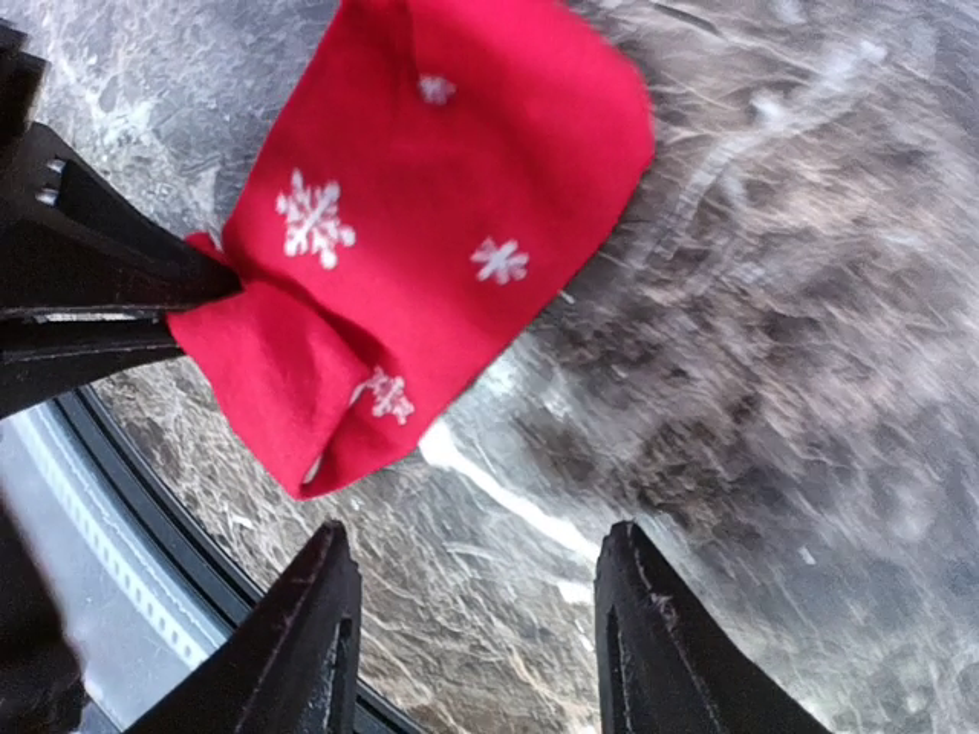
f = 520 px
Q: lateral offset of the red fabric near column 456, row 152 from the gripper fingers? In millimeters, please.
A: Left: 5 mm
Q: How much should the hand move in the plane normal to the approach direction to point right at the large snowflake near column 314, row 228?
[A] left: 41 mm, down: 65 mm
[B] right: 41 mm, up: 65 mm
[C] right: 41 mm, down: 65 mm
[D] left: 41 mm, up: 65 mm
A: D
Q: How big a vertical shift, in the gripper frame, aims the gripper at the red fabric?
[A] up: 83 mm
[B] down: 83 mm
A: A
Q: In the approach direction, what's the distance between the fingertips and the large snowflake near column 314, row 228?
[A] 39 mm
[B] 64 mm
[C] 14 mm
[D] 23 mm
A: B
